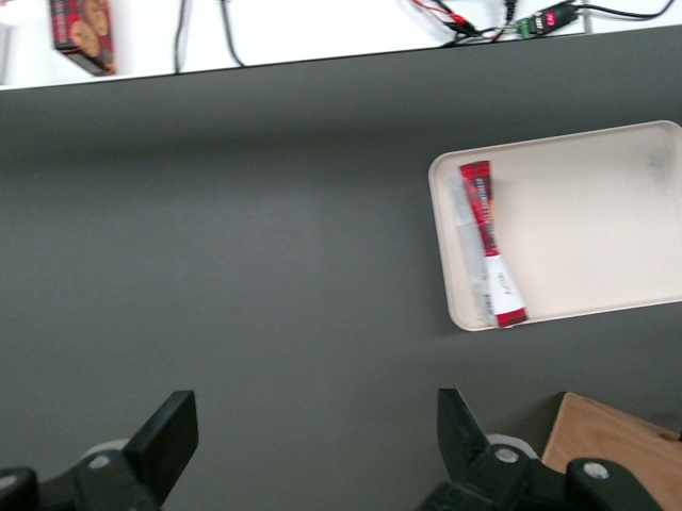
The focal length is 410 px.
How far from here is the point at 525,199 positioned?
24.08 inches

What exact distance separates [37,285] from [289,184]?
1.382ft

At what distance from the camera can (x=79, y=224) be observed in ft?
2.086

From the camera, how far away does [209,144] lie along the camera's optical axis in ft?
2.071

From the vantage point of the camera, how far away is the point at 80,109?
2.092 ft

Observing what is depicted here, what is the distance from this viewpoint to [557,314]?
60.8 centimetres

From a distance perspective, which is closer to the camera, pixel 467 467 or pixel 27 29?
pixel 467 467

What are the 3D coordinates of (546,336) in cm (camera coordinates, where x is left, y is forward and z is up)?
(-29.9, 60.9, -11.2)

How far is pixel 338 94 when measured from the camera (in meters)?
0.626

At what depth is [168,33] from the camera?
636 millimetres

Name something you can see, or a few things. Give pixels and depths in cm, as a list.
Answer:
- cream tray (597, 213): 60.8 cm

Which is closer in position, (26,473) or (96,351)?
(26,473)

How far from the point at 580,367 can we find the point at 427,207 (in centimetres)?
32.7

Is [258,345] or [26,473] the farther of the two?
[258,345]

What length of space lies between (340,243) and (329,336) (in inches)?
5.57

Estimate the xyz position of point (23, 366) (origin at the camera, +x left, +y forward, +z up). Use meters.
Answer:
(0.495, 0.635, -0.163)

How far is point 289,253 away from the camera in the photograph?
62.5 cm

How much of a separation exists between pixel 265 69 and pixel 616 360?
68.2 cm
